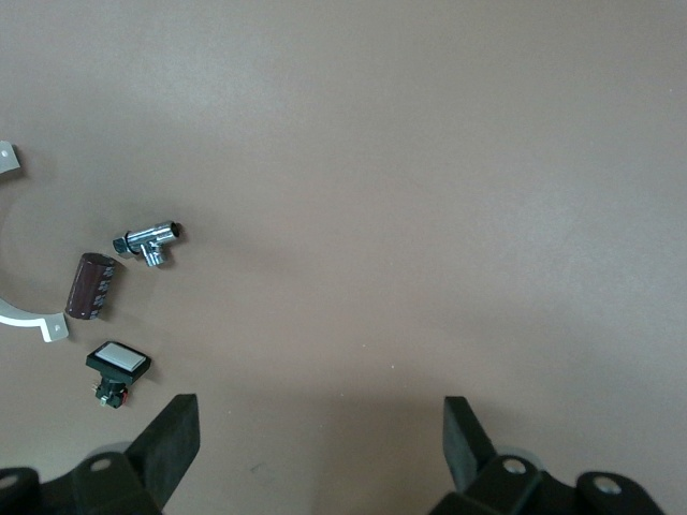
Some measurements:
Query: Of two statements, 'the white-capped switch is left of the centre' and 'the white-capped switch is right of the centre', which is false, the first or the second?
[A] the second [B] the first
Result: A
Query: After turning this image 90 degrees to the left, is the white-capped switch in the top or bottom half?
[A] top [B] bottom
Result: B
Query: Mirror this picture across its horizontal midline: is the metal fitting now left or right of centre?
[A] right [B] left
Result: B
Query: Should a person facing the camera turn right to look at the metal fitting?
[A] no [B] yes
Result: B
